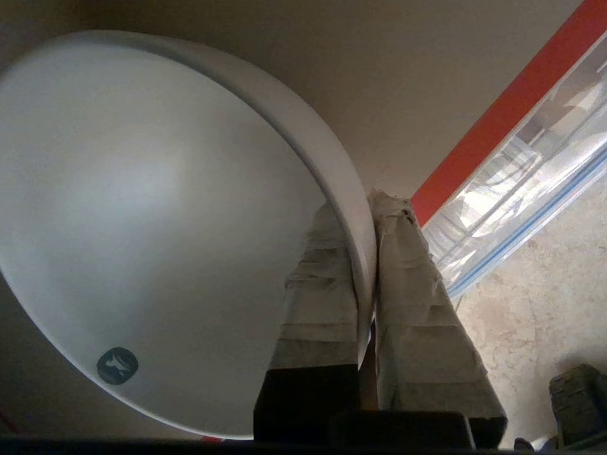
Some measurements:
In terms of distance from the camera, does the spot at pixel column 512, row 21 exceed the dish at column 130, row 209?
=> No
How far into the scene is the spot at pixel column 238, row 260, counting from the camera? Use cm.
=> ~16.7 centimeters
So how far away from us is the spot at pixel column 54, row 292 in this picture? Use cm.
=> ~15.4 centimeters
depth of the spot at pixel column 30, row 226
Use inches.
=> ~5.8 inches
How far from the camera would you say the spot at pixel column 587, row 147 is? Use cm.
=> ~27.1 centimeters
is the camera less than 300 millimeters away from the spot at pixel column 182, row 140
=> Yes
